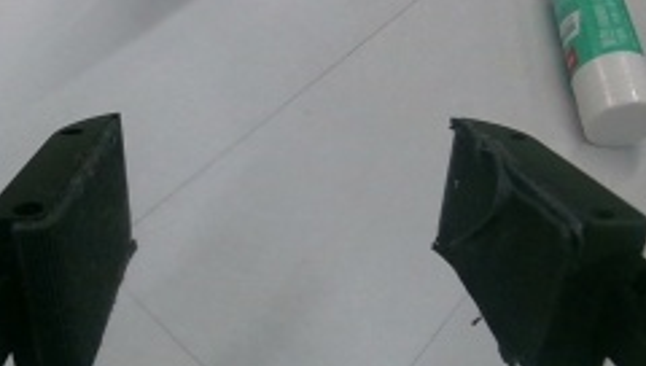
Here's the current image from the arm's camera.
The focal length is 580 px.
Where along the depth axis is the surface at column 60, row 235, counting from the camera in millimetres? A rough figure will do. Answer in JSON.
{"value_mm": 74}
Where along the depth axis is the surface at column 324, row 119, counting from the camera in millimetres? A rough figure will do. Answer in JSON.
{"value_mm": 220}
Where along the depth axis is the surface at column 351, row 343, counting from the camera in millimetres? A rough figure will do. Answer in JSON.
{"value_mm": 173}
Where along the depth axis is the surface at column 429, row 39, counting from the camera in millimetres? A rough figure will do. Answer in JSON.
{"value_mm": 256}
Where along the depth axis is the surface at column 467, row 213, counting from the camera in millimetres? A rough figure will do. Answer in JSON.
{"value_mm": 111}
